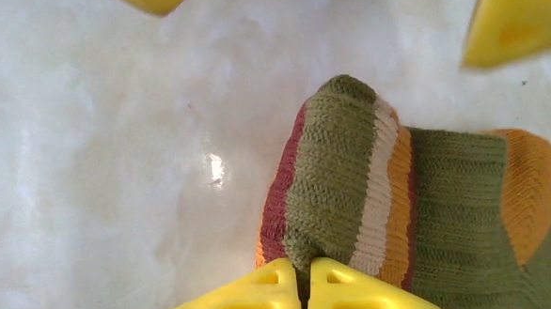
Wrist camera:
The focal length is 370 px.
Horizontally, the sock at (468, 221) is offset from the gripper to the right.
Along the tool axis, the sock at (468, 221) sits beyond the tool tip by 20 mm.
